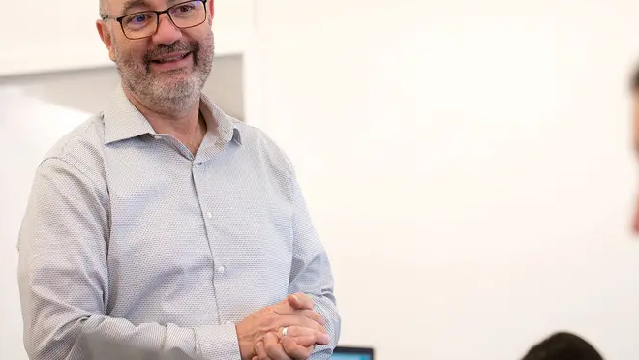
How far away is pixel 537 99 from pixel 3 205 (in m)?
2.20

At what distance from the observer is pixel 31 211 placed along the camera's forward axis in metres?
1.74

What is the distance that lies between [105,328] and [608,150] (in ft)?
6.19

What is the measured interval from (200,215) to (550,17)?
5.44 feet

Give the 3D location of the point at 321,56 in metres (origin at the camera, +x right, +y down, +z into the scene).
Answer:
(0.01, -0.43, 3.30)

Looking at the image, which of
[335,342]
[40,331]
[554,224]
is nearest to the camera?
[40,331]

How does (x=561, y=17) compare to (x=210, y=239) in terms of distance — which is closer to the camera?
(x=210, y=239)

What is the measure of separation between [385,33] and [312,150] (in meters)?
0.48

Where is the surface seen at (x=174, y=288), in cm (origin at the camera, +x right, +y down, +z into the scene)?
(-27, 20, 178)

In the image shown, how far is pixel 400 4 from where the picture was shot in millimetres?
3210

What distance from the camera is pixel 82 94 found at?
3.91m

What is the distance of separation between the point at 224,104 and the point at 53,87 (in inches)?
29.3

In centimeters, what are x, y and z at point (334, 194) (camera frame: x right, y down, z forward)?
(5, 5, 327)

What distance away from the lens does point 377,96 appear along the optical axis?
323 cm

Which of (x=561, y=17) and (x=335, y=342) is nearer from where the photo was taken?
(x=335, y=342)

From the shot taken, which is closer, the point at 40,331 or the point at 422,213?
the point at 40,331

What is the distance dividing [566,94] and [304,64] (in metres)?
0.91

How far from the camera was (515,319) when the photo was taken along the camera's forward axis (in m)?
3.06

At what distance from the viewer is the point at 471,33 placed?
313 centimetres

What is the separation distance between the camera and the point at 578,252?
9.80ft

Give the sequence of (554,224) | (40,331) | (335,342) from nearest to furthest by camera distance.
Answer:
(40,331) < (335,342) < (554,224)

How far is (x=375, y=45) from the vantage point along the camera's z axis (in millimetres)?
3240

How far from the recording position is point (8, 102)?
12.8ft
